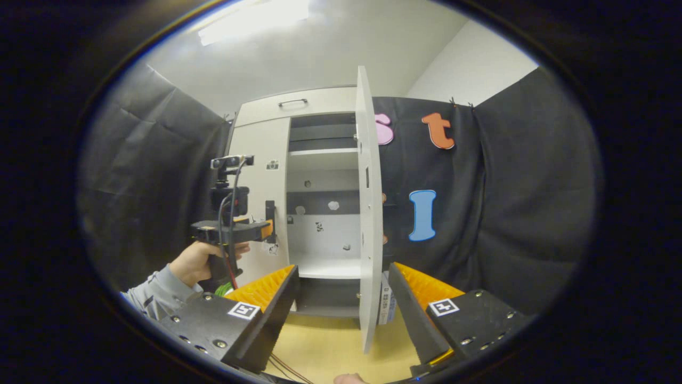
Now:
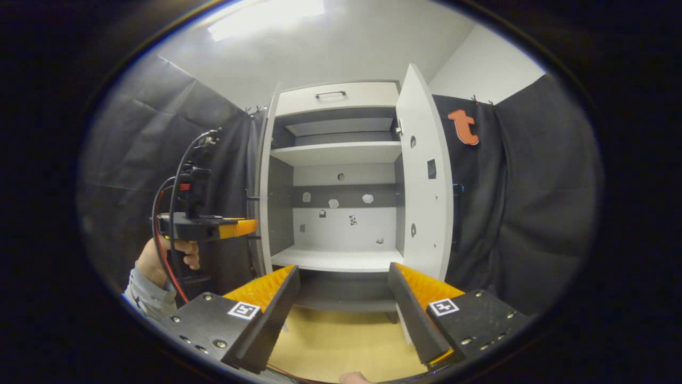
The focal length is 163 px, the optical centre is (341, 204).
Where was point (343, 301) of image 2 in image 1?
[310, 306]
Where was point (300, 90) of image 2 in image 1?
[265, 99]
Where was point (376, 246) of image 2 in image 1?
[343, 252]
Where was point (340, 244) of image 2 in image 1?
[308, 250]
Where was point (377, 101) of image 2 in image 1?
[338, 107]
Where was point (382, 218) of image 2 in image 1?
[349, 225]
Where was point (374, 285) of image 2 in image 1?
[344, 291]
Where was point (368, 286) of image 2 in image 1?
[337, 292]
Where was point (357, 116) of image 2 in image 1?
[320, 123]
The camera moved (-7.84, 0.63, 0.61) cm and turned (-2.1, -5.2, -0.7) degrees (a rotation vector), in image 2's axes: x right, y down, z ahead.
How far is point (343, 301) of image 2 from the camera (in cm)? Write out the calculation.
In image 1: (310, 306)
Lens distortion: too large to triangulate
Depth ≈ 45.6 cm
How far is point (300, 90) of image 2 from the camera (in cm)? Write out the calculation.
In image 1: (265, 99)
Lens distortion: too large to triangulate
Depth ≈ 39.8 cm
